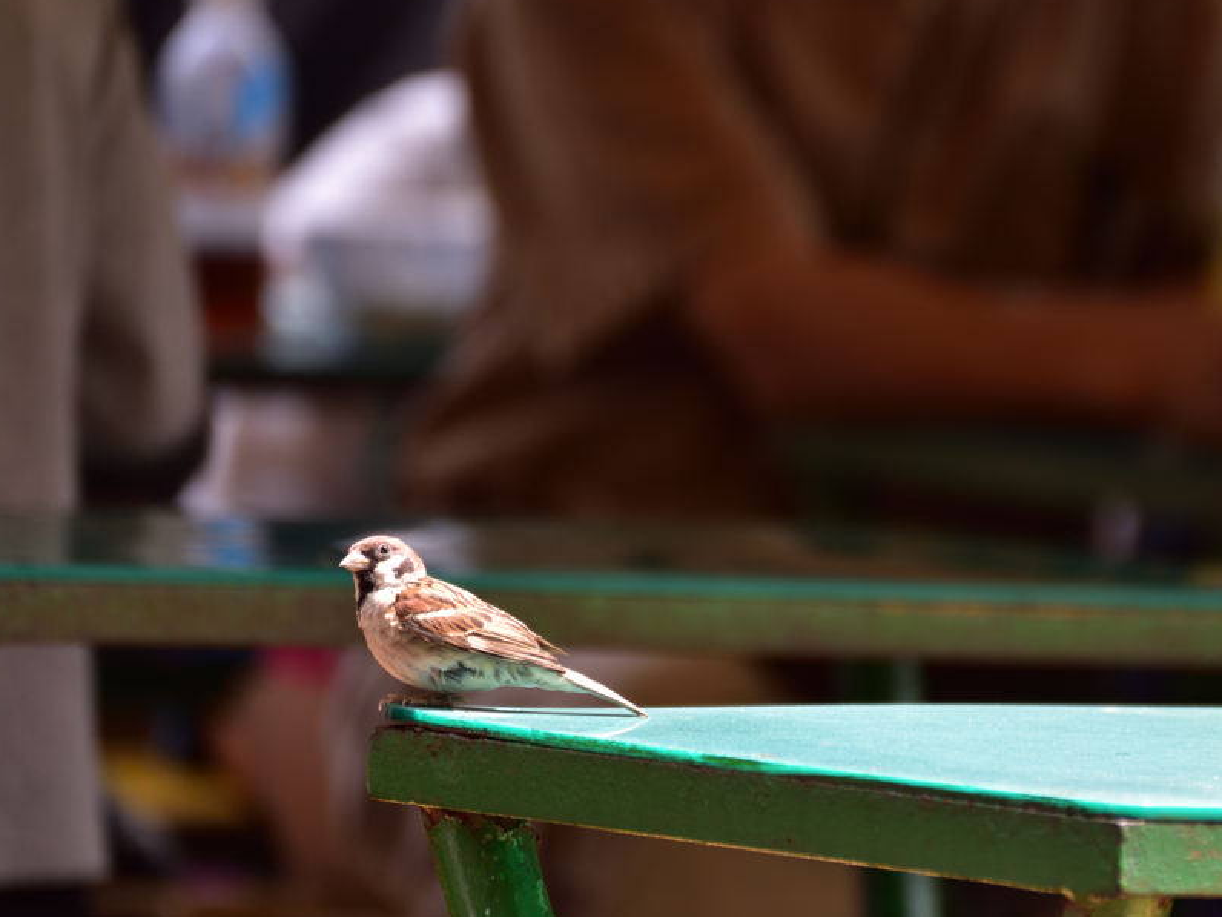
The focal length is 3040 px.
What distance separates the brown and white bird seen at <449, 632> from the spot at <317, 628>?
16.6 cm
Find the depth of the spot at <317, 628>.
134.6 cm
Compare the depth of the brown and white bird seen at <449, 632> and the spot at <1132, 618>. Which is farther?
The spot at <1132, 618>
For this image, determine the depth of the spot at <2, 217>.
149.1 cm
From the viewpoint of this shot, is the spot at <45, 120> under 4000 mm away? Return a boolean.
True
